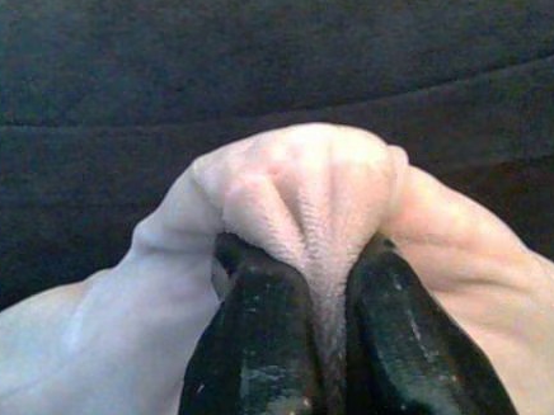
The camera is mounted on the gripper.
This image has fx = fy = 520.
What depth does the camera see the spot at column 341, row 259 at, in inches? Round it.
around 3 in
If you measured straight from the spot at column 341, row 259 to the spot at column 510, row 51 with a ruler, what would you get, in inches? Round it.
around 7 in
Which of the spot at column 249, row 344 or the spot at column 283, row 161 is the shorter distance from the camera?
the spot at column 249, row 344
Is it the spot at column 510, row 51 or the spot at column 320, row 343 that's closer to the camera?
the spot at column 320, row 343
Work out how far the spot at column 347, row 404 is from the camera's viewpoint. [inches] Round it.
around 3 in
